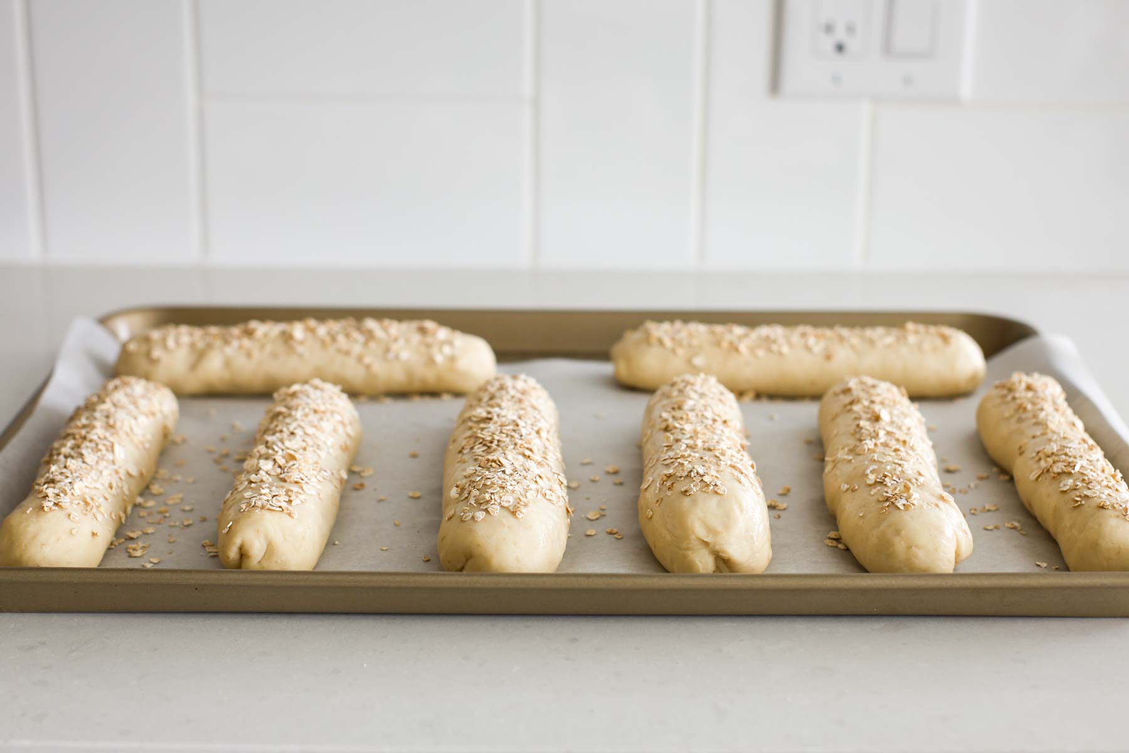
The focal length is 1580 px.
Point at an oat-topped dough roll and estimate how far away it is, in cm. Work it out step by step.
Position in the image: (310, 356)
Edge pixels: (118, 359), (493, 356)
Size in the image = √((493 − 118)² + (359 − 356)²) = 375 px
Physical size ≈ 18.5 cm
Depth = focal length × physical size ÷ size in the image = 1580 × 18.5 ÷ 375 = 77.9 cm
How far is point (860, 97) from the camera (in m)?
0.95
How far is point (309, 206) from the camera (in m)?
0.96
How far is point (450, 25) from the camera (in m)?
0.94
